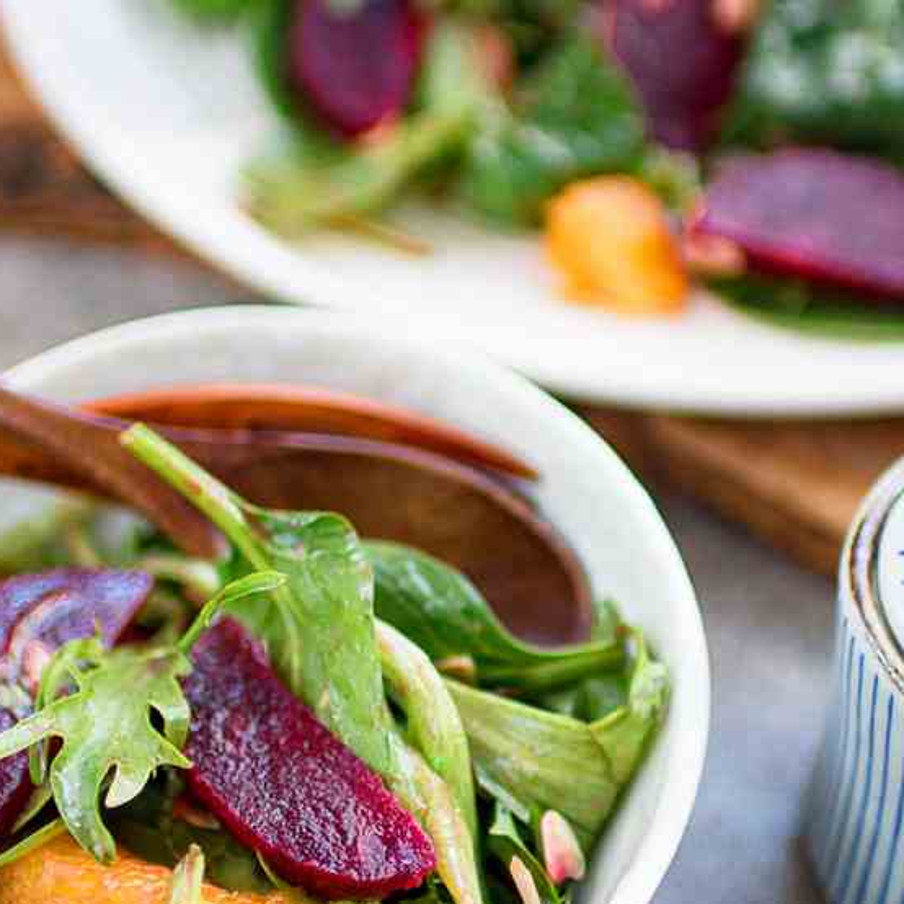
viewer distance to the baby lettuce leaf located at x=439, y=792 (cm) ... 40.0
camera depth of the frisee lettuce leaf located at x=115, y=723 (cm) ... 38.6
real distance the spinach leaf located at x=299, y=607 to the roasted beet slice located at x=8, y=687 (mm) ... 47
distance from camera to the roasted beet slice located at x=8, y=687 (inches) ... 15.8
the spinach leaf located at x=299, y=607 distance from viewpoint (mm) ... 407
